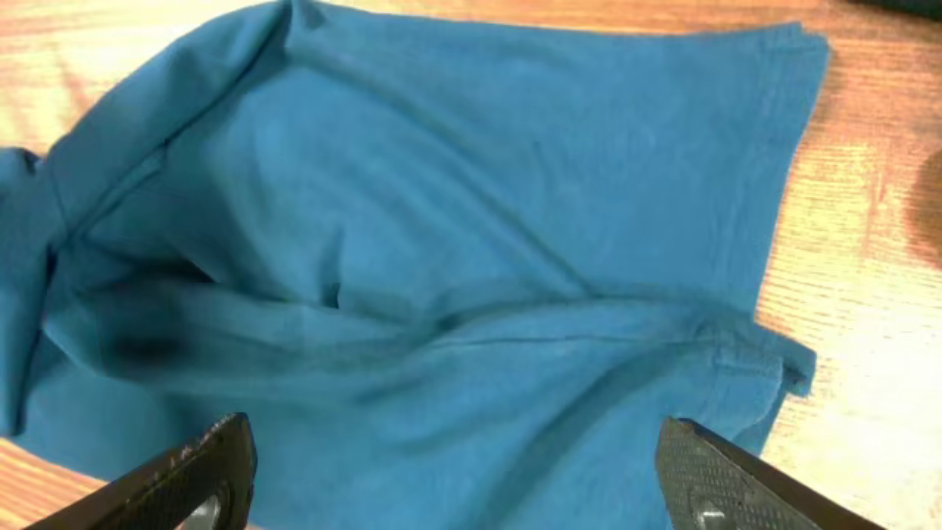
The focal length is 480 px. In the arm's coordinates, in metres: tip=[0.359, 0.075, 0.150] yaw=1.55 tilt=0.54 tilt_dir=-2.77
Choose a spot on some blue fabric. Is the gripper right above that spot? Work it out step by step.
Blue fabric: at (390, 230)
Where the gripper would land: (534, 354)
Offset right in the picture ≈ -0.083 m
Offset up in the picture ≈ 0.065 m
Picture right, in the arm's axes = (cos(yaw), sin(yaw)) = (cos(1.55), sin(1.55)) = (0.021, 1.000)
Picture up, in the arm's axes = (-sin(yaw), cos(yaw)) = (-1.000, 0.021)
Move = offset right × picture right + offset up × picture up = -0.083 × (0.021, 1.000) + 0.065 × (-1.000, 0.021) = (-0.067, -0.082) m
New position = tip + move = (0.359, 0.075) + (-0.067, -0.082) = (0.292, -0.007) m
Length of the move = √((-0.067)² + (-0.082)²) = 0.106 m
Lined up (within 0.02 m)? 0.106 ≥ 0.02, so no
